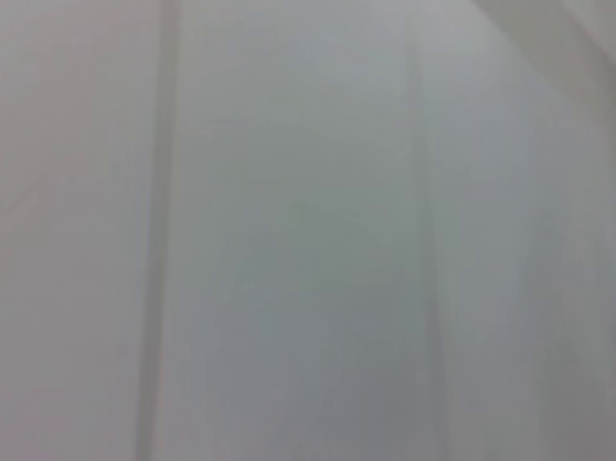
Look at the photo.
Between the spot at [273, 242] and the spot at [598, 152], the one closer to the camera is the spot at [273, 242].
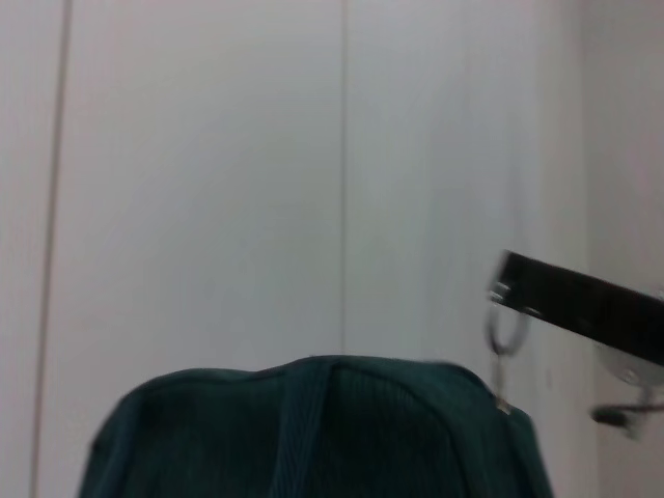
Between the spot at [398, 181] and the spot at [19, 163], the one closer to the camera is the spot at [19, 163].
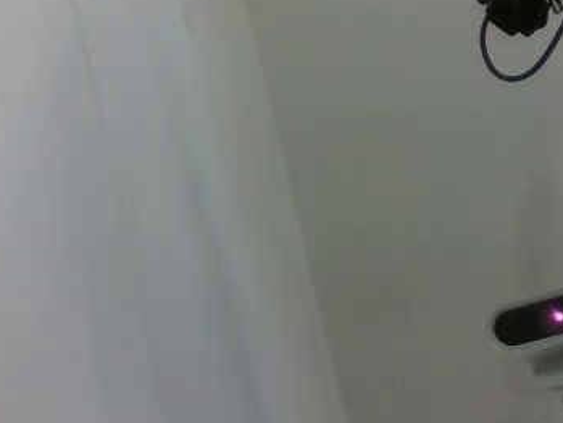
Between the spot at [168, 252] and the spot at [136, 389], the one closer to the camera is the spot at [136, 389].
